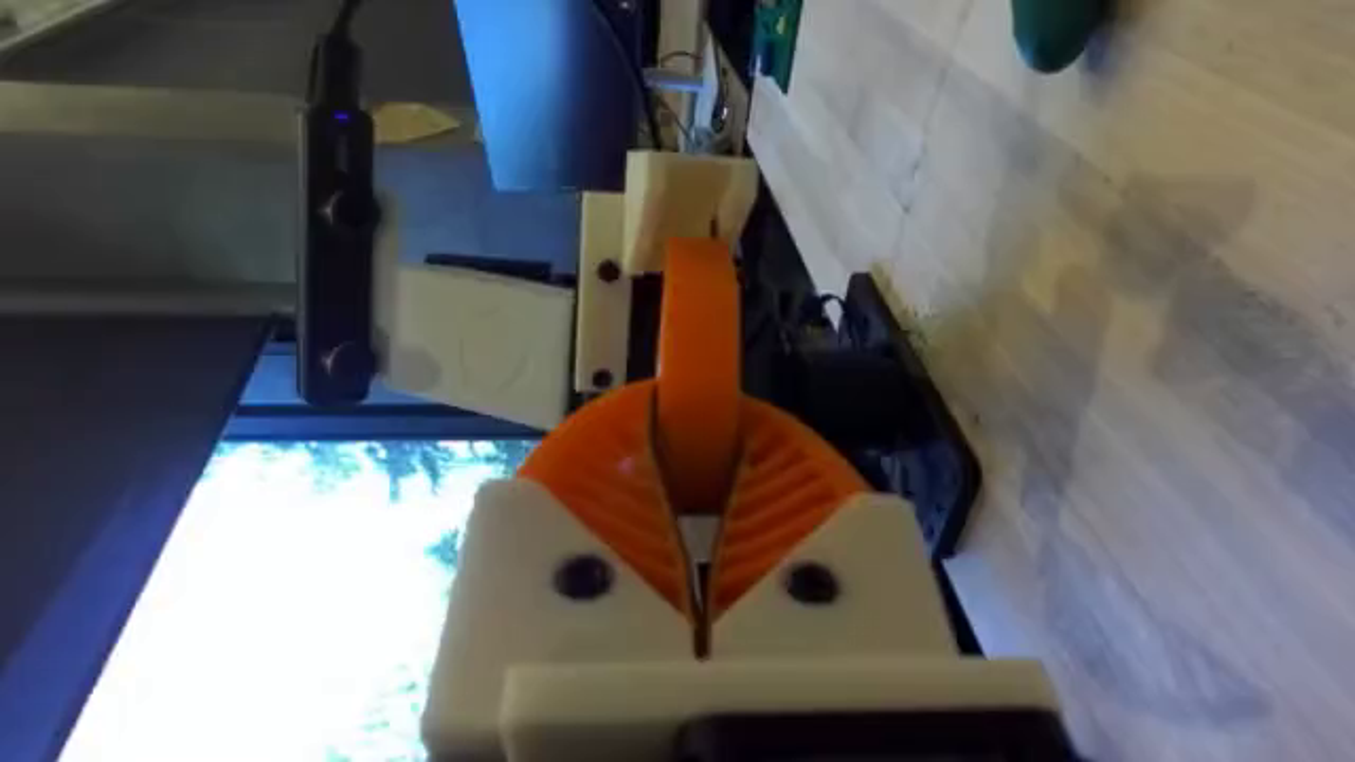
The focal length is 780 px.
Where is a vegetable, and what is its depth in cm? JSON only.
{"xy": [1053, 32], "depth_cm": 28.7}
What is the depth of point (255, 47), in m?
3.64
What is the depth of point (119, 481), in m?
2.75
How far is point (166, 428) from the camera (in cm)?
294.5
